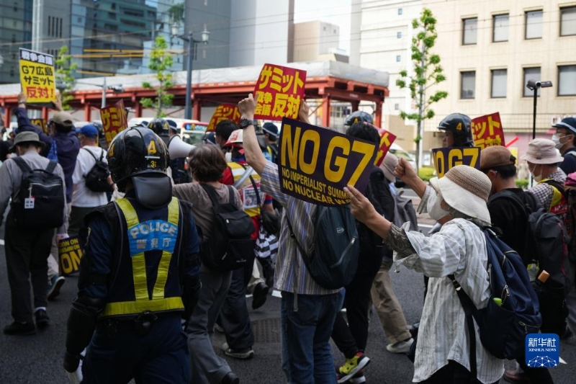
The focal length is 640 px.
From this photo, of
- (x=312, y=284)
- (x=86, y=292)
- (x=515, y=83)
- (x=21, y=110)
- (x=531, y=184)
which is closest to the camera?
(x=86, y=292)

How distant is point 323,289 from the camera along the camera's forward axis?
366cm

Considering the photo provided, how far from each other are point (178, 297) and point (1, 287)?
531 centimetres

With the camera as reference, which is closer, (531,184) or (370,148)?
(370,148)

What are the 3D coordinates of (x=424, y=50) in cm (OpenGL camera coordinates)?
(631, 656, -2956)

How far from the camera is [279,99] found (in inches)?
208

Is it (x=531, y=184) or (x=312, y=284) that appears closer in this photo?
(x=312, y=284)

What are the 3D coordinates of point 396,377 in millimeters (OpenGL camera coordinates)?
(838, -1436, -4941)

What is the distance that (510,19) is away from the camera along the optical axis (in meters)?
37.1

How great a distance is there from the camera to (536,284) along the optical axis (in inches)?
163

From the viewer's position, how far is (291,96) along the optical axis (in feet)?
17.5

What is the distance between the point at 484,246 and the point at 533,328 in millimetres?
451

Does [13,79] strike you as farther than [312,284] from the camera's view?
Yes

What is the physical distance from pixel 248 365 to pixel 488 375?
2.64 metres

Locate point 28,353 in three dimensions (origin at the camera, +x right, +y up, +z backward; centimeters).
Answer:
(-212, -132, -522)

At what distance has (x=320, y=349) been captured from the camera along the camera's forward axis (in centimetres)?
379

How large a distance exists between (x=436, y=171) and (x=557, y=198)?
40.0 inches

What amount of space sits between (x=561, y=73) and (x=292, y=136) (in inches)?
1421

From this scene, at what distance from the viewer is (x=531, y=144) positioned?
526 centimetres

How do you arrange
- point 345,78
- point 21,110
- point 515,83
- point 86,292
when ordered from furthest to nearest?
point 515,83
point 345,78
point 21,110
point 86,292

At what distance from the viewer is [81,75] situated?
62.3 metres

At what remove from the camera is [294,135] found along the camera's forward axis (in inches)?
126

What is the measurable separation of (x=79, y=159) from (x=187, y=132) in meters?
15.6
